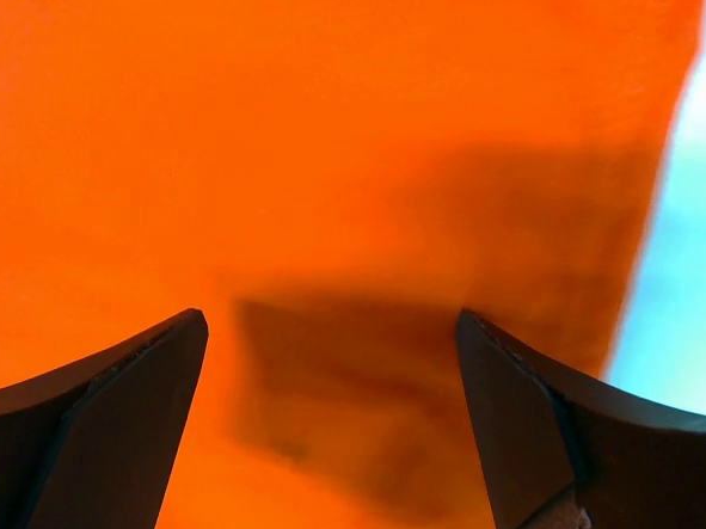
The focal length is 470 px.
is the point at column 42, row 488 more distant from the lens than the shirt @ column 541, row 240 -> Nope
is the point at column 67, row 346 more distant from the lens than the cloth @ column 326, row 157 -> Yep
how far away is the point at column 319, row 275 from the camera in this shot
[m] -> 0.154
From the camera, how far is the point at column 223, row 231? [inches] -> 6.3
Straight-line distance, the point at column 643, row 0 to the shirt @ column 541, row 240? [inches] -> 2.5
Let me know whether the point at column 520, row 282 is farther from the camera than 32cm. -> Nope
